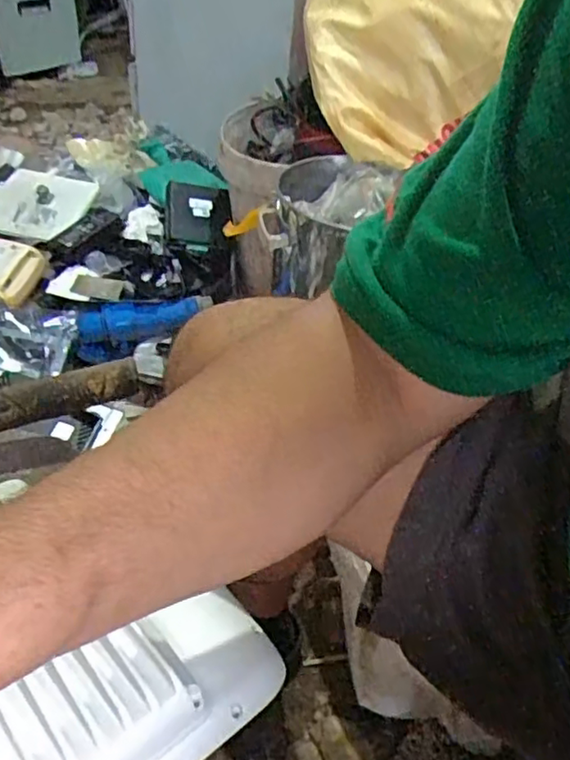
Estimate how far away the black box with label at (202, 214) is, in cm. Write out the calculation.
Endpoints: (165, 214), (230, 214)
Real size ≈ 12.5 cm
Size in the image = 230 − 165 = 65 px
Focal length ≈ 630 px
Distance from the camera = focal length × real size / size in the image = 630 × 12.5 / 65 = 121.2 cm
